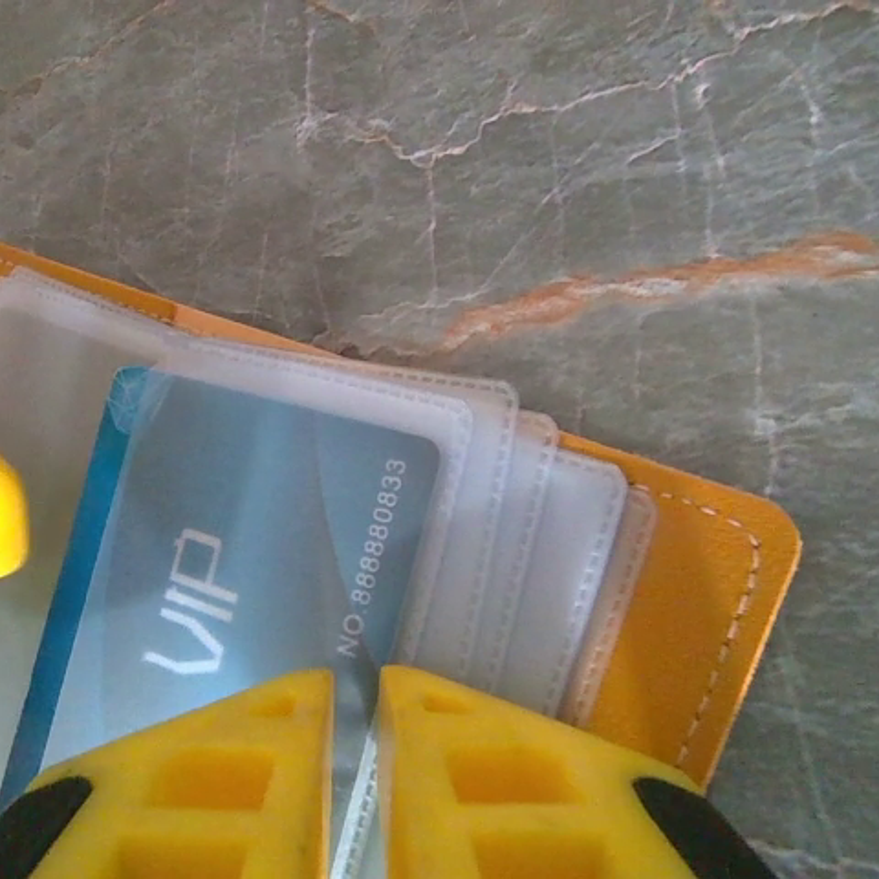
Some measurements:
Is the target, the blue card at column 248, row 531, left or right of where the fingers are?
left
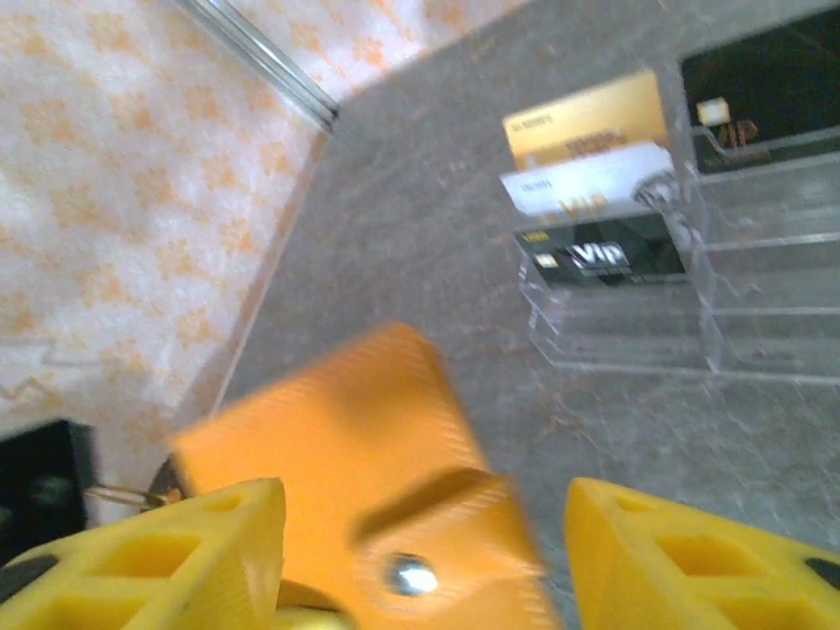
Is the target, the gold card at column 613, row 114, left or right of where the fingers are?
right
